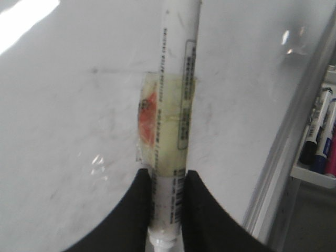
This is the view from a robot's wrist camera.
| the board at column 79, row 131 observed depth | 146 millimetres |
| distance camera to the marker barrel at column 175, row 105 | 103 millimetres |
| pixel column 221, row 209 or pixel column 218, row 31 nearer camera | Pixel column 221, row 209 |
